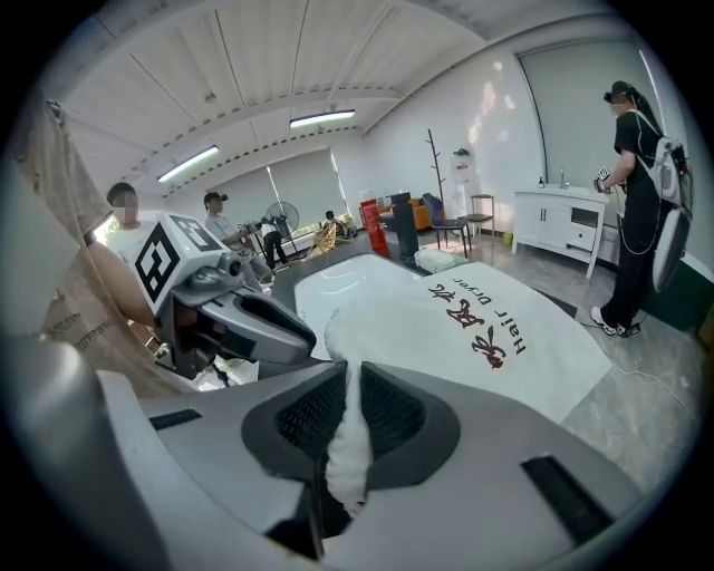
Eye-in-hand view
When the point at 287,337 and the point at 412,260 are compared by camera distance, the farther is the point at 412,260.
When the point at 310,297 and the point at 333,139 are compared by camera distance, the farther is the point at 333,139.
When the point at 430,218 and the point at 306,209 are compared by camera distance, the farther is the point at 306,209.
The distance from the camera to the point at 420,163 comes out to 9.4 feet.
